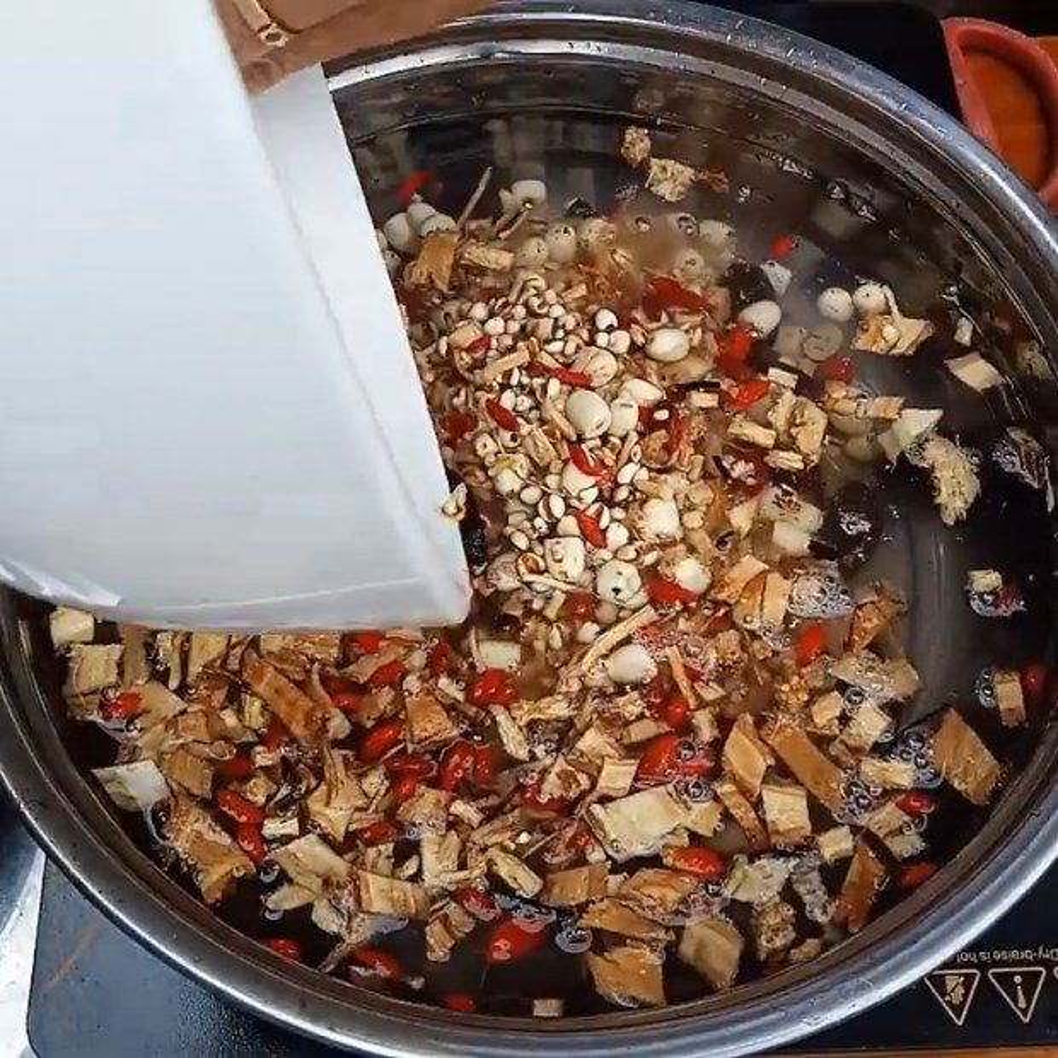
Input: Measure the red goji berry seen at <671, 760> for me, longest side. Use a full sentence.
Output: The true length of the red goji berry seen at <671, 760>, not its pixel size, is 2.0 centimeters.
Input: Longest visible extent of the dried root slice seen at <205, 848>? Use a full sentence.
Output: Taking its longest dimension, the dried root slice seen at <205, 848> measures about 2.8 centimeters.
